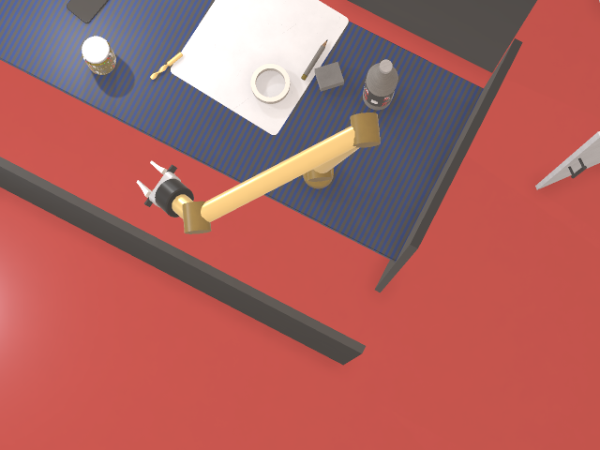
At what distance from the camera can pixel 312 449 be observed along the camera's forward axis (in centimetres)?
397.0

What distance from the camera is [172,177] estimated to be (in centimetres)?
295.6

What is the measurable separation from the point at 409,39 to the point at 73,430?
1.613 m

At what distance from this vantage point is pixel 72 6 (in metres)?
3.339

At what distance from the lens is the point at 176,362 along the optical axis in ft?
13.129

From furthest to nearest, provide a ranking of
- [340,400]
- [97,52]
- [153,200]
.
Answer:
1. [340,400]
2. [97,52]
3. [153,200]

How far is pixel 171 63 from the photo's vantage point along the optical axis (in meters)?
3.316

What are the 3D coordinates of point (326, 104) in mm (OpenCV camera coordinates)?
(68, -308, 3317)

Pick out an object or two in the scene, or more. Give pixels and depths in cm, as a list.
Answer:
- bottle (380, 85): 310.8 cm
- jar (98, 55): 320.9 cm

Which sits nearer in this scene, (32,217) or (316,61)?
(316,61)

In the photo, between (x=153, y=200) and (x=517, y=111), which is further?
(x=517, y=111)

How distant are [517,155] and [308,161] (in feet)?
4.769

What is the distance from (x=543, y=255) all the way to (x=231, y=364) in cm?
102.9

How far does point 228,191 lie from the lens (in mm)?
2854

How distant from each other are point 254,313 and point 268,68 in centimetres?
74.7

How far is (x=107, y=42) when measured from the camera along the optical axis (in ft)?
10.548

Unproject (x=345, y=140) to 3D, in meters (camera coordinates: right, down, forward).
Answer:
(0.098, -0.182, 2.785)

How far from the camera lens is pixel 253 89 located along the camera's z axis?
3296 mm
